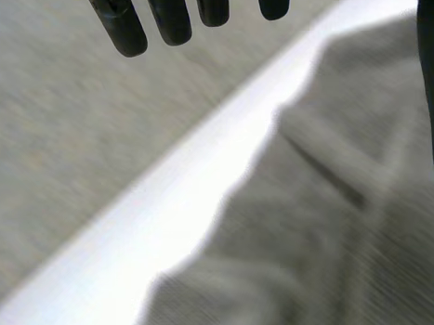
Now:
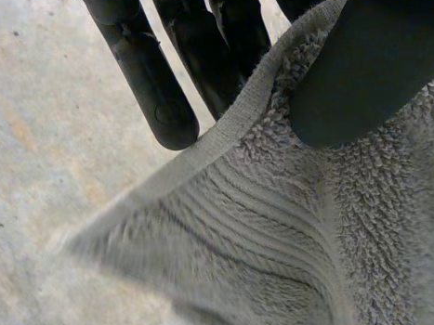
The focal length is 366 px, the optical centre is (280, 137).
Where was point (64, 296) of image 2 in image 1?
out of view
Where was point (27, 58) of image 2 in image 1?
out of view
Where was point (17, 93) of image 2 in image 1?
out of view
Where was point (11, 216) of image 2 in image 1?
out of view
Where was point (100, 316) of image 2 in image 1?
out of view
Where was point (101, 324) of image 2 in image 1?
out of view
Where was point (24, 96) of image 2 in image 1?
out of view
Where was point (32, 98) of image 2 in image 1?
out of view
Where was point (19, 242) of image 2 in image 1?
out of view
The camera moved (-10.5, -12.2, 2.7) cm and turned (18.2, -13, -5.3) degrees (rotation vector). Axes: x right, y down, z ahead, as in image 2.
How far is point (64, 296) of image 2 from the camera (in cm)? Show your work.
In image 1: out of view, so can't triangulate
Depth by eye ≈ 57.6 cm
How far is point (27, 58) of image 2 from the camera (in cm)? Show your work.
In image 1: out of view, so can't triangulate
Depth by eye ≈ 59.8 cm
